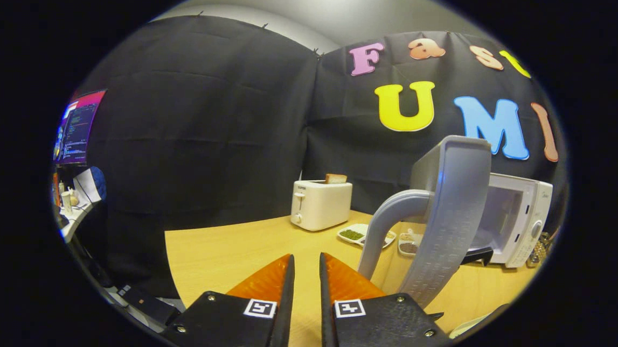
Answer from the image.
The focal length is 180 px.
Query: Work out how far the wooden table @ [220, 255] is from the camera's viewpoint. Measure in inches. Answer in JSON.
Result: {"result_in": 11.4}
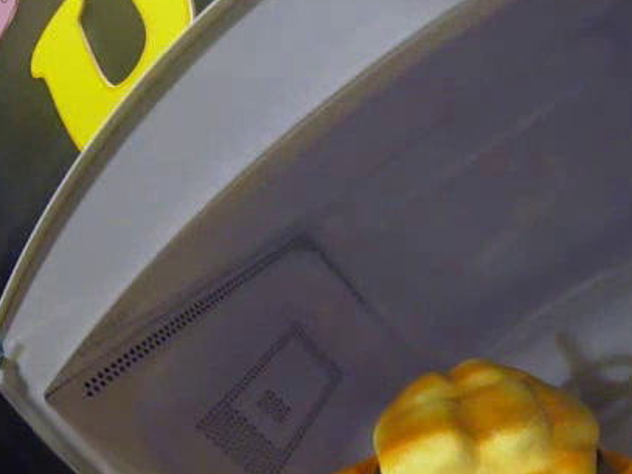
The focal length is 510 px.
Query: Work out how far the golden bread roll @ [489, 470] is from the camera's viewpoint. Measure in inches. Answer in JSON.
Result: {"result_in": 4.1}
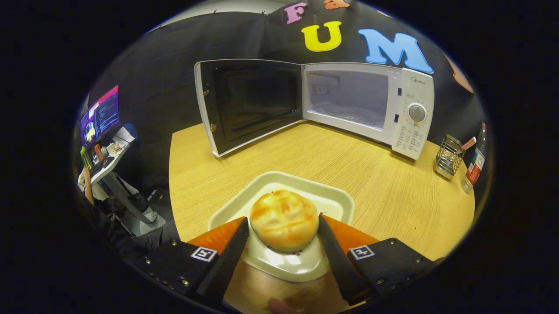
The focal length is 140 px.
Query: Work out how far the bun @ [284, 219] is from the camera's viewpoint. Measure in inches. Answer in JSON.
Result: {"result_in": 4.9}
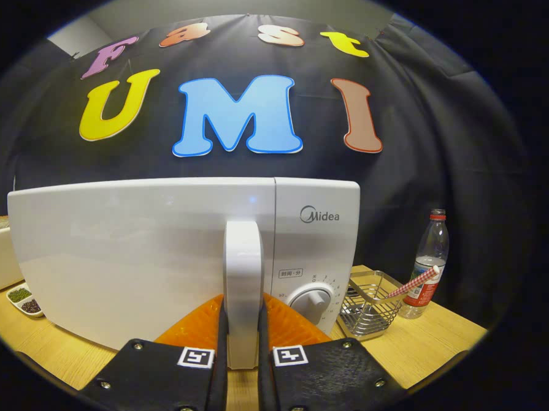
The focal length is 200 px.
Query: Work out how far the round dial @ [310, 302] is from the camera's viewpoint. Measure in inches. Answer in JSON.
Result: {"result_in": 5.5}
